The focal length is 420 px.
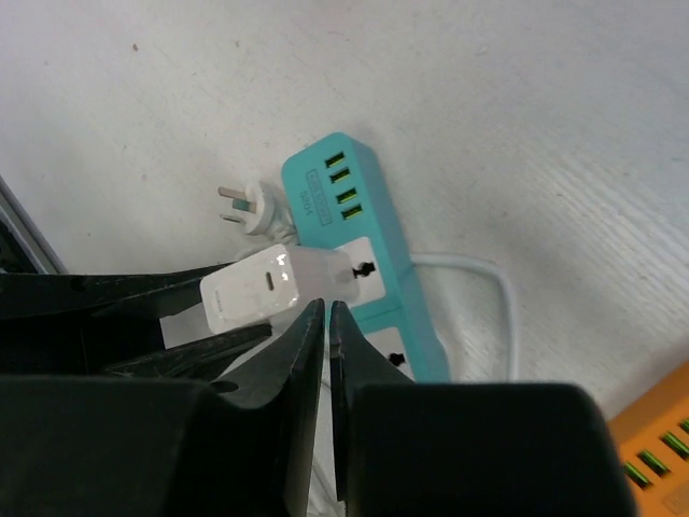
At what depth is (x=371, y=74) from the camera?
25.6 centimetres

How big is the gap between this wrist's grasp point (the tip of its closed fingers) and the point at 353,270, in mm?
79

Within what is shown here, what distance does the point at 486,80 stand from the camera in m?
0.23

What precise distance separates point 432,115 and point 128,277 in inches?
7.25

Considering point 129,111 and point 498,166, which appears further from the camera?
point 129,111

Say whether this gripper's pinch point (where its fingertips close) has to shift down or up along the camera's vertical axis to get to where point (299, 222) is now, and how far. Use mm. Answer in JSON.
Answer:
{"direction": "up", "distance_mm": 41}

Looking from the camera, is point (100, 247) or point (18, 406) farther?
point (100, 247)

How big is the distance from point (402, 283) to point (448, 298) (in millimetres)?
40

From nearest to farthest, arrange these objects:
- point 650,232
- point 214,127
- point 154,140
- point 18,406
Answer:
point 18,406, point 650,232, point 214,127, point 154,140

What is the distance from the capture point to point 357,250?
226 millimetres

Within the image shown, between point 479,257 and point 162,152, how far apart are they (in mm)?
258

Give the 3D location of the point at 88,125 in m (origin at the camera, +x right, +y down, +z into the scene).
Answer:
(-0.229, -0.124, 0.373)

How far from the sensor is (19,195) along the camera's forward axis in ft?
1.40

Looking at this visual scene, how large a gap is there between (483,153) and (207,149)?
200 mm

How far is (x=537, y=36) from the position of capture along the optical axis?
216 millimetres

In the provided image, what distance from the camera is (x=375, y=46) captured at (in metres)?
0.25

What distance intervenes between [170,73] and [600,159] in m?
0.30

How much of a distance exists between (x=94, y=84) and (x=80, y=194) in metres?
0.10

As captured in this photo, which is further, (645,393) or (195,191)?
(195,191)

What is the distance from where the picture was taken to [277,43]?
0.28 meters

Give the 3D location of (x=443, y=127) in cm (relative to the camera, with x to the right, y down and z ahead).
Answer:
(5.6, -7.8, 24.0)

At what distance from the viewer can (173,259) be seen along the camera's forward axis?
33.8 cm

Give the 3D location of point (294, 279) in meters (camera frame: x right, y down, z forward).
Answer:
(-0.021, 0.006, 0.178)

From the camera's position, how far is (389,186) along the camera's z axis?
256mm

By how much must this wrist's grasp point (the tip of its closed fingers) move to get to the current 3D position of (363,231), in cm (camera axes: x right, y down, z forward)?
(1.6, -3.5, 7.6)

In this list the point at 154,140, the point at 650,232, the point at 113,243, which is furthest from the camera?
the point at 113,243

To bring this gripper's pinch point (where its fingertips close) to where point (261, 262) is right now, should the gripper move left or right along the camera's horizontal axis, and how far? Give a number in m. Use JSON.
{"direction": "left", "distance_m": 0.031}
